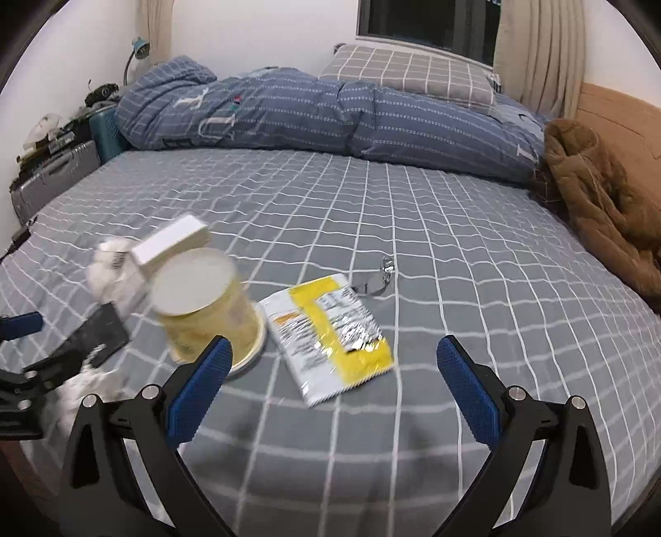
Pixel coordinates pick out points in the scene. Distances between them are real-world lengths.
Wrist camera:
distance from the spot at pixel [519, 193] to the spot at pixel [235, 433] is roughly 34.4 inches
Between the spot at pixel [135, 146] and the spot at pixel [332, 285], the distance is 43.6 inches.
The z-distance from the camera to the spot at pixel [332, 285] is 9.2 inches.
From the viewpoint of this photo, the spot at pixel [135, 146] is 28.5 inches away.
The scene depth at the spot at pixel [235, 433] is 5.3 inches.
